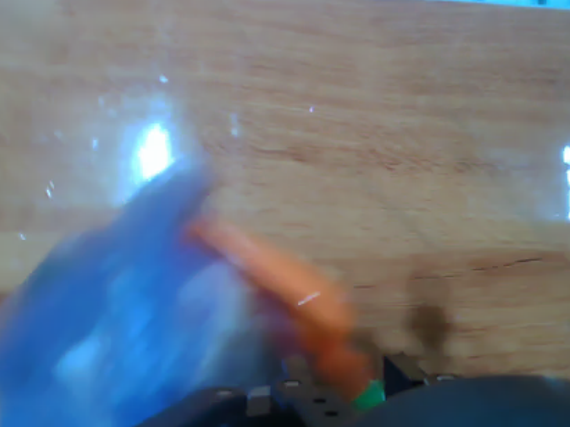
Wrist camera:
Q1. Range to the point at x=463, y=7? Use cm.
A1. 43.7 cm

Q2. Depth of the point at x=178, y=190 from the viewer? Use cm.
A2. 40.1 cm

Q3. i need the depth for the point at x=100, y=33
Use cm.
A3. 39.8 cm

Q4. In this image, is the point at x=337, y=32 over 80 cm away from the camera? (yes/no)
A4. no

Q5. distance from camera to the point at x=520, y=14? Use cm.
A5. 44.3 cm

